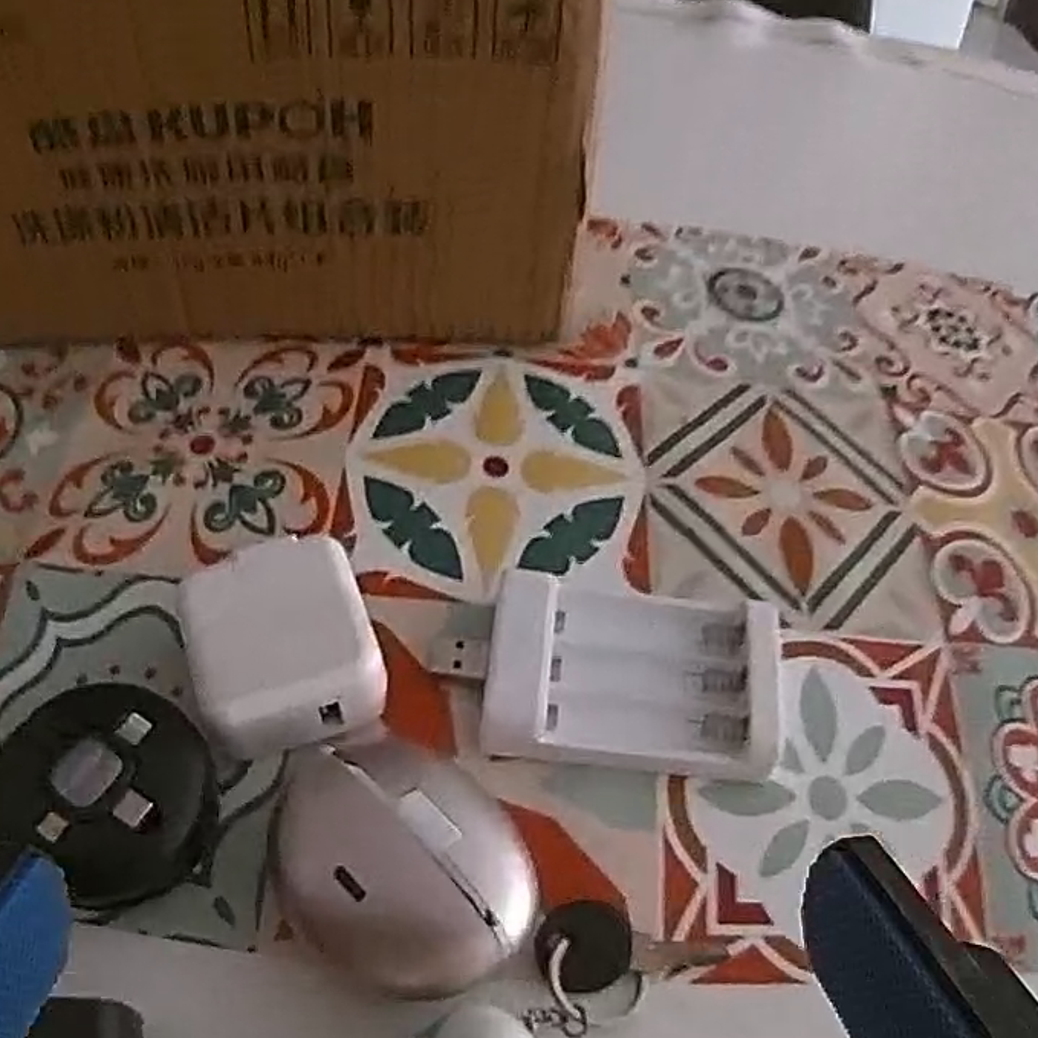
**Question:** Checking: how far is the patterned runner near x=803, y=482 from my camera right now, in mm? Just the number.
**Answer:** 280

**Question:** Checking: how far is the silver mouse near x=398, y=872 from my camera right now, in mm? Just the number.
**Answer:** 183

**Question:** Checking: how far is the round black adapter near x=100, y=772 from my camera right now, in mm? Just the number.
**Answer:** 196

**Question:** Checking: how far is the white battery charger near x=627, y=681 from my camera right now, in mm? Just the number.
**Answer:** 233

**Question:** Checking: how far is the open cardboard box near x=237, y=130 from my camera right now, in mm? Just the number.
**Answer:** 237

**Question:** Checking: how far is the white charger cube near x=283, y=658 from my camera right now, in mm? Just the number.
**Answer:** 211

